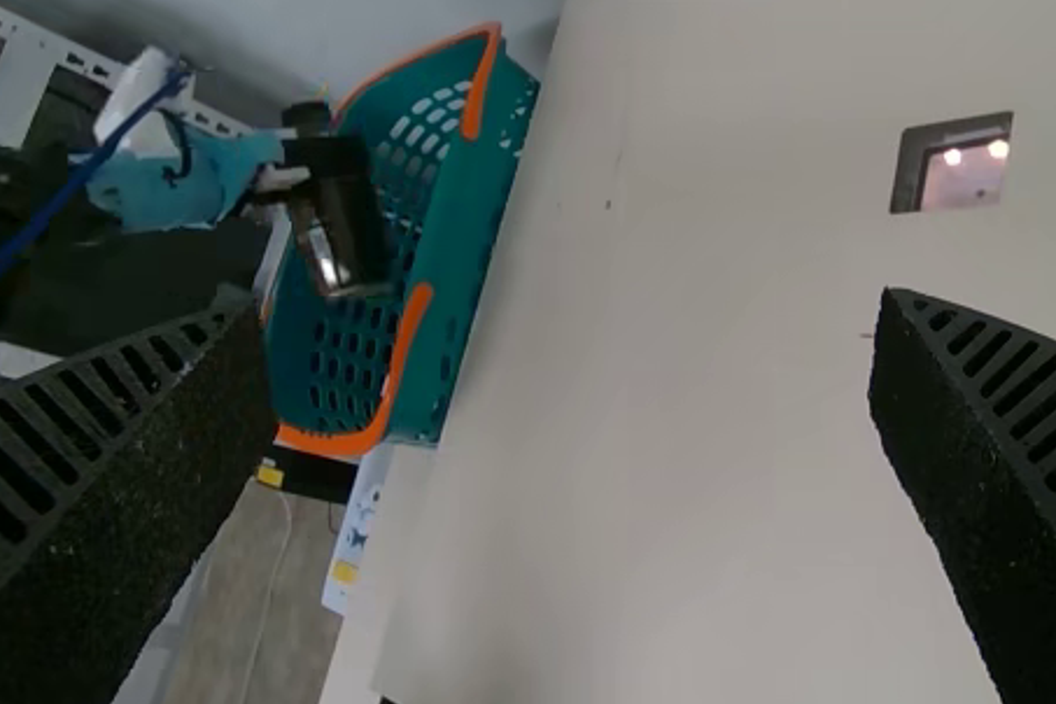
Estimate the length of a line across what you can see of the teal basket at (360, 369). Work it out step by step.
Real span ≈ 39.5 cm
Edges: (330, 455), (448, 40)
Span in the image = √((448 - 330)² + (455 - 40)²) = 431 px
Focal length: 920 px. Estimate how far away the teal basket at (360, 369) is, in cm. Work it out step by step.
Distance from the camera = focal length × real span / span in the image = 920 × 39.5 / 431 = 84.3 cm
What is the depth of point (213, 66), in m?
1.339
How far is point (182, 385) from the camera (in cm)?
9.7
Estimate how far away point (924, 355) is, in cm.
10.4
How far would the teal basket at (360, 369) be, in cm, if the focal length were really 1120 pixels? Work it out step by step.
Distance from the camera = focal length × real span / span in the image = 1120 × 39.5 / 431 = 102.6 cm
